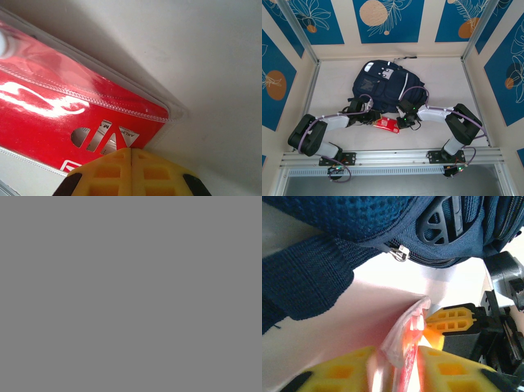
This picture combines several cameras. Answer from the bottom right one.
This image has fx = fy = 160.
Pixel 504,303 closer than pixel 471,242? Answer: nope
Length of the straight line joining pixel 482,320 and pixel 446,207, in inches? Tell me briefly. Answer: approx 5.5 inches
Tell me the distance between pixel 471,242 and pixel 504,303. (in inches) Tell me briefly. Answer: 3.1 inches
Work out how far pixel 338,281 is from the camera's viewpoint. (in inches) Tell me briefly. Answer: Its depth is about 2.8 inches.
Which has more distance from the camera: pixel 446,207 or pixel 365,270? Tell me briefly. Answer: My answer is pixel 365,270.
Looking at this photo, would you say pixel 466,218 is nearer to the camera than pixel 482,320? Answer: yep
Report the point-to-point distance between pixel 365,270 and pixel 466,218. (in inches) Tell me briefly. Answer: I get 2.7 inches.
